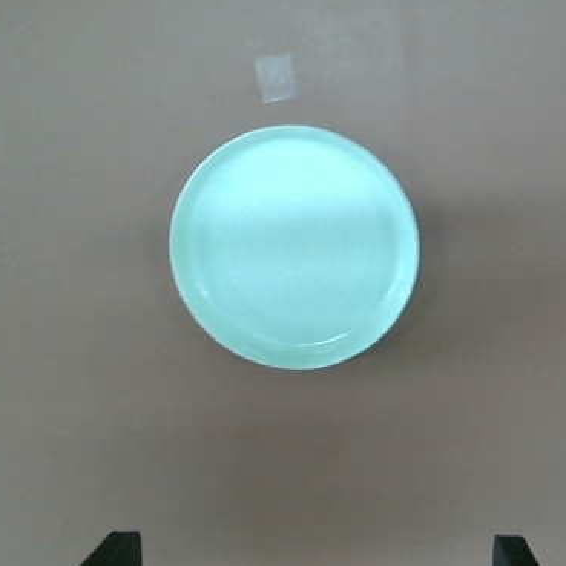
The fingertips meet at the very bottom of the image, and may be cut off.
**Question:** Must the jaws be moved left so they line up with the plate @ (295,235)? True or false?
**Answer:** True.

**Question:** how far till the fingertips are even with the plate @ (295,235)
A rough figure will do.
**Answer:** 30 centimeters.

